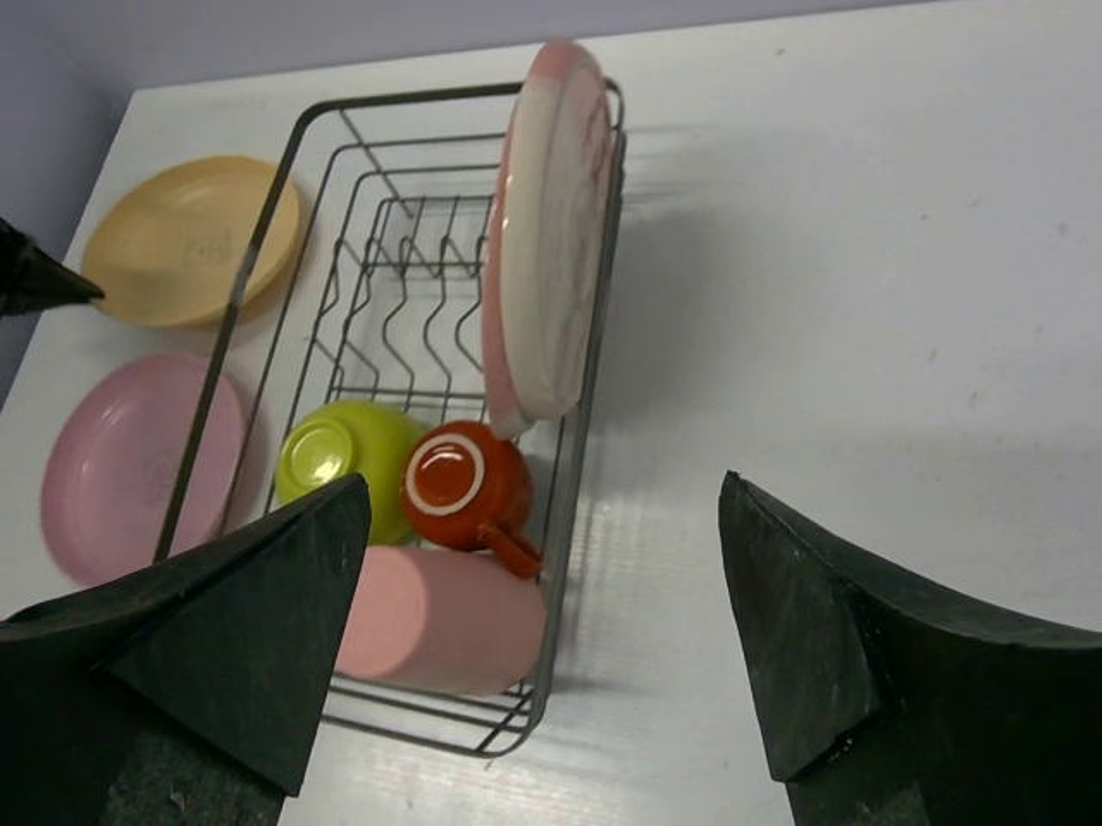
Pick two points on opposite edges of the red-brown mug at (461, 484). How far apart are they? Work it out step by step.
True size ≈ 8.2 cm
Endpoints: (408, 463), (531, 512)
Apparent size = sqrt((531 - 408)^2 + (512 - 463)^2) = 132 px
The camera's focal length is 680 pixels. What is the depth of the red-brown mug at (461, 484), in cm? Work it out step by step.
Distance = focal length * true size / apparent size = 680 * 8.2 / 132 = 42.2 cm
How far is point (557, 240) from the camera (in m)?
0.33
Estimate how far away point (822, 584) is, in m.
0.09
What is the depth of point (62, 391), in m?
0.64
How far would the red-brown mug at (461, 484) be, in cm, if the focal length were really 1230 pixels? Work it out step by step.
Distance = focal length * true size / apparent size = 1230 * 8.2 / 132 = 76.4 cm
